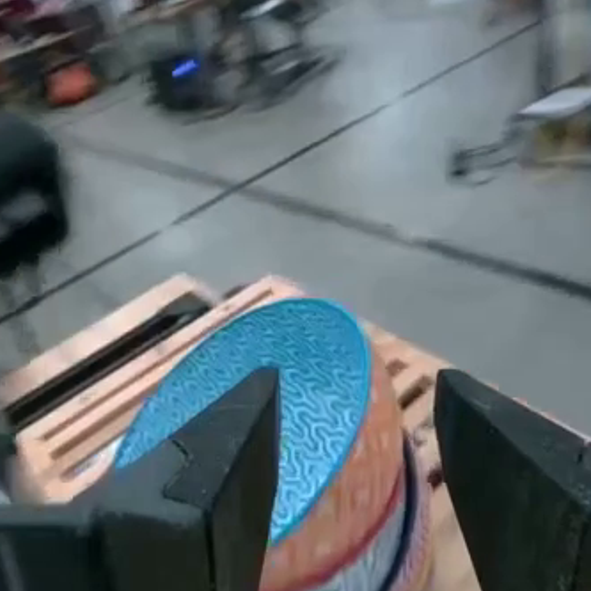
The gripper must shift which way to line up with the patterned dish at <297, 336>, left or right?
left
How far in front of the end effector tip, along its axis, is the patterned dish at <297, 336>?
roughly 11.8cm
